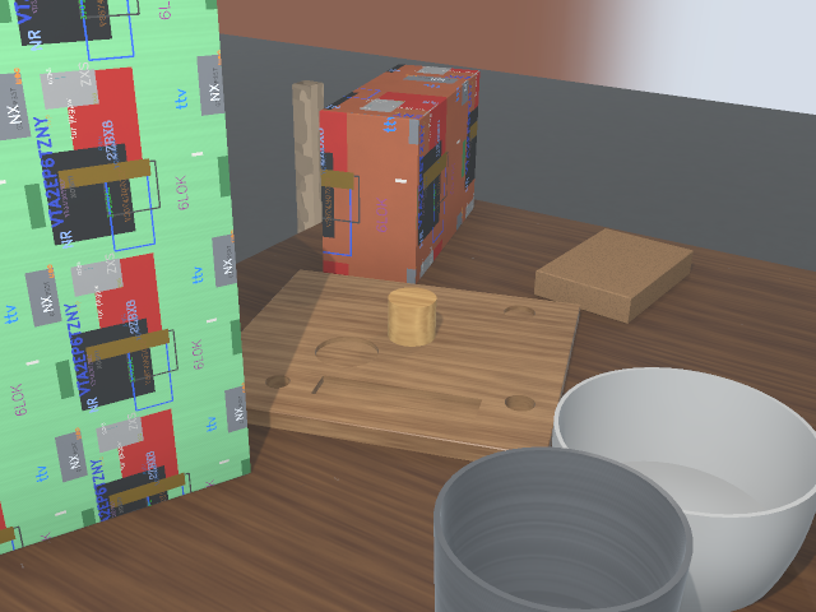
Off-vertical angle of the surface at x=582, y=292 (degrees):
1 deg
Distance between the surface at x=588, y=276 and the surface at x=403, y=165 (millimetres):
152 millimetres
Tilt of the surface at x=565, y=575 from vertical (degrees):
3 deg
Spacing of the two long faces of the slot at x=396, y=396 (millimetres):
21 millimetres
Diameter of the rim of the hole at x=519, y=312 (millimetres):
21 millimetres
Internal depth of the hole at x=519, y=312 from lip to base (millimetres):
3 millimetres
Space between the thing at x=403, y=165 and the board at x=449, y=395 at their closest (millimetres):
18 millimetres
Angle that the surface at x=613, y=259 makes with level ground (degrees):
0 deg
